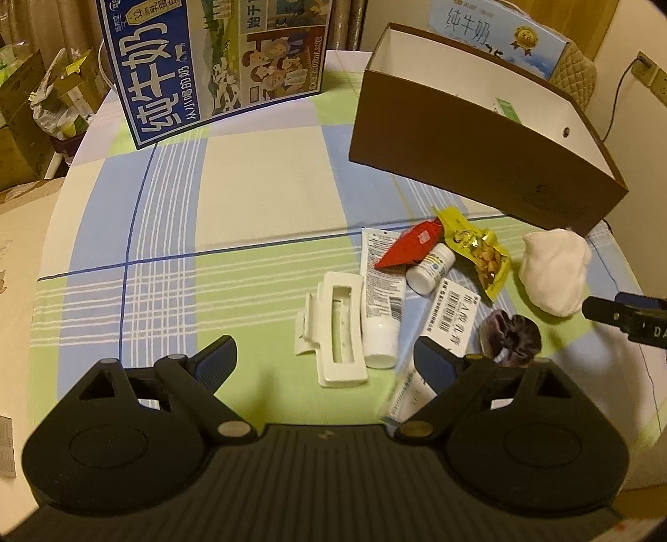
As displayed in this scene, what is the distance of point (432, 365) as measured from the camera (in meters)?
0.116

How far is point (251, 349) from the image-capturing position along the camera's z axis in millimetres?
230

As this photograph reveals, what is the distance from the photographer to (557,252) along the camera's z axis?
233mm

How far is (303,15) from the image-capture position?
0.294 m

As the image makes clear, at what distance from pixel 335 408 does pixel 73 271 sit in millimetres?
284

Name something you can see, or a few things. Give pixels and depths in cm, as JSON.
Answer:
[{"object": "blue milk carton", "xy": [179, 67], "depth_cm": 27.4}, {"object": "little white bottle", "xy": [432, 267], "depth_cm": 25.5}, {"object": "white hair clip", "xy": [338, 329], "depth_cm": 22.1}, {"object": "barcode", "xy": [448, 310], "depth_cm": 23.4}, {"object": "red packet", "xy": [411, 246], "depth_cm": 25.2}, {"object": "desk", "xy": [259, 184], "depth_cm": 31.8}]

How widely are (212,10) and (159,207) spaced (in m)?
0.227

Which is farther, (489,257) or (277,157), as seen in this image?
(277,157)

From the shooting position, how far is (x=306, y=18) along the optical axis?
30.1 cm

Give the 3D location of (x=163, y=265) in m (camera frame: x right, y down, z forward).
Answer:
(-0.149, 0.001, 0.258)

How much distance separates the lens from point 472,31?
425 mm

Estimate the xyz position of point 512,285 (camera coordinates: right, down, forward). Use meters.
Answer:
(0.197, 0.022, 0.283)

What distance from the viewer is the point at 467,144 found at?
0.279 metres

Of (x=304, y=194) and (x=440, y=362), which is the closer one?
(x=440, y=362)

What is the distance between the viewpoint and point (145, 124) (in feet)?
1.006

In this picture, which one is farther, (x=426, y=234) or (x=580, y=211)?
(x=580, y=211)

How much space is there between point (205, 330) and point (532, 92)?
0.580m

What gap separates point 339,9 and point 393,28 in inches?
38.65
